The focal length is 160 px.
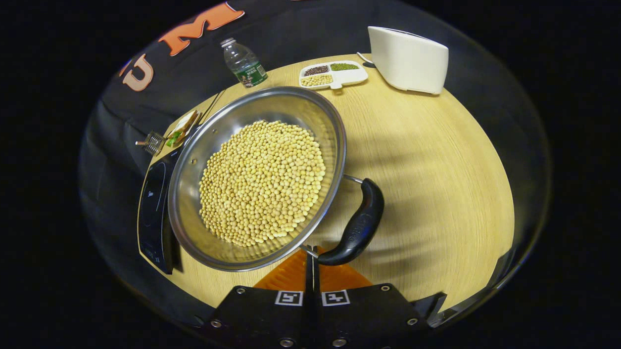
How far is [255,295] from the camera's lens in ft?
0.18

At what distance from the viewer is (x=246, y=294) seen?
54 millimetres

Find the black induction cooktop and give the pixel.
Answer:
(154, 215)

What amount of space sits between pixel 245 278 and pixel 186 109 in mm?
805

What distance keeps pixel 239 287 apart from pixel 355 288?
0.06m

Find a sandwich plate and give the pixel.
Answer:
(181, 130)

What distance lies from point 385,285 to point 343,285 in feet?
0.08

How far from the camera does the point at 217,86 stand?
1.660 ft

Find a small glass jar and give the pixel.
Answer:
(152,143)

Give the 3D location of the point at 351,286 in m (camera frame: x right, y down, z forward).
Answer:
(0.025, 0.073, 0.071)

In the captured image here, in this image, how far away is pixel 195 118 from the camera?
15.58 inches

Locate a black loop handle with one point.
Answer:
(358,226)

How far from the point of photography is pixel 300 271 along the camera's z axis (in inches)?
3.65

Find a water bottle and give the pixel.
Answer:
[244, 63]

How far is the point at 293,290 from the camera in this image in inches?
2.73

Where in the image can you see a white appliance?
(408, 60)

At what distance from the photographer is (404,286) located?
0.11 meters

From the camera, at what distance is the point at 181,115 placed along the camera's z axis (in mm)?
555

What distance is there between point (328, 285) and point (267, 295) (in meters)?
0.04

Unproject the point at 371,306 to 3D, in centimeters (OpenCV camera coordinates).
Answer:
(2.8, 6.4, 4.4)
